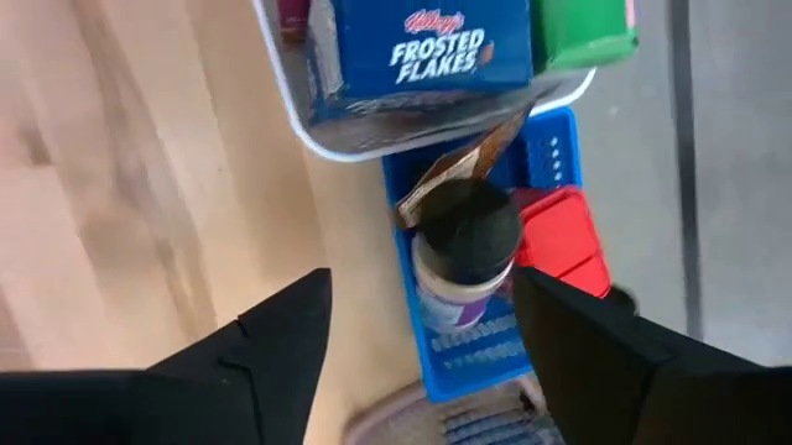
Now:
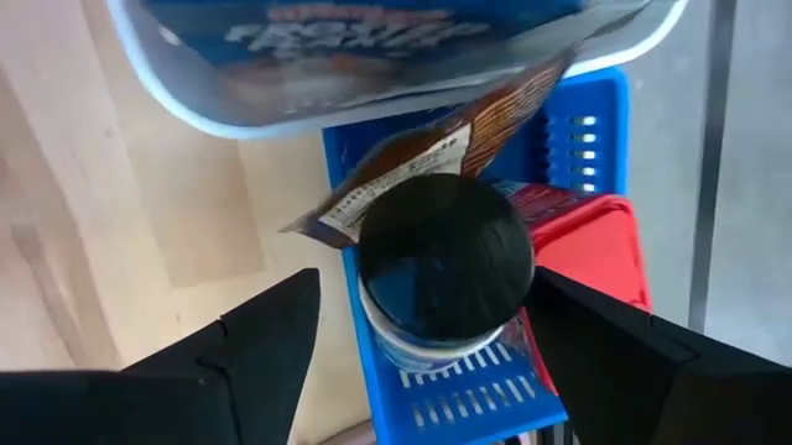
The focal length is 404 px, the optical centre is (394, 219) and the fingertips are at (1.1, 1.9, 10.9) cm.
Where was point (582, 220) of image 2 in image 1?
[551, 203]
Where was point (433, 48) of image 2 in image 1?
[452, 104]
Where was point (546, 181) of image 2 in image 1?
[528, 186]
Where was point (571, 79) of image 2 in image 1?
[537, 116]
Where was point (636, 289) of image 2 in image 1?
[593, 248]
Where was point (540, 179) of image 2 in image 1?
[524, 184]
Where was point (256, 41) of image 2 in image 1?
[360, 107]
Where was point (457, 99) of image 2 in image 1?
[466, 132]
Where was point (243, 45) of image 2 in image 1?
[351, 109]
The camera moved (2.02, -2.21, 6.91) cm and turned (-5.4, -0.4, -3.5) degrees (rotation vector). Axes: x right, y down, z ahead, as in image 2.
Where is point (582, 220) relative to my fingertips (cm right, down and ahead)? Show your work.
Same point in image 1: (551, 203)
Lens distortion: small
With the camera's turn undone = (551, 203) rotated by (5.4, 0.4, 3.5) degrees = (557, 174)
Parallax in y = 174 - 220 = -46 px
Pixels from centre = 174 - 219 = -45 px
Depth = (focal length * move down - pixels from centre * move ahead) / parallax = (404 * (-2.21) - (-45) * 6.91) / (-46) = (-892.84 - (-310.95)) / (-46) = -581.89 / (-46) = 12.6 cm
Right of the camera = (x - centre x) * depth / focal length = (582 - 394) * 12.6 / 404 = 5.9 cm
Down from the camera = (y - centre y) * depth / focal length = (220 - 219) * 12.6 / 404 = 0.0 cm
Offset = (right, down, depth) - fingertips = (5.9, 0.0, 12.6) - (1.1, 1.9, 10.9) = (4.8, -1.9, 1.7) cm
Between the fingers? no
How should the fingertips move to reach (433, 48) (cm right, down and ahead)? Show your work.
Same point in image 1: (452, 104)
Lens distortion: small
With the camera's turn undone = (452, 104) rotated by (5.4, 0.4, 3.5) degrees = (465, 65)
Parallax in x = 465 - 433 = 32 px
Pixels from centre = 465 - 394 = 71 px
Depth = (focal length * move right - pixels from centre * move ahead) / parallax = (404 * 2.02 - 71 * 6.91) / 32 = (816.08 - 490.61) / 32 = 325.47 / 32 = 10.2 cm
Right of the camera = (x - centre x) * depth / focal length = (433 - 394) * 10.2 / 404 = 1.0 cm
Down from the camera = (y - centre y) * depth / focal length = (48 - 219) * 10.2 / 404 = -4.3 cm
Offset = (right, down, depth) - fingertips = (1.0, -4.3, 10.2) - (1.1, 1.9, 10.9) = (-0.1, -6.2, -0.7) cm
Between the fingers? no
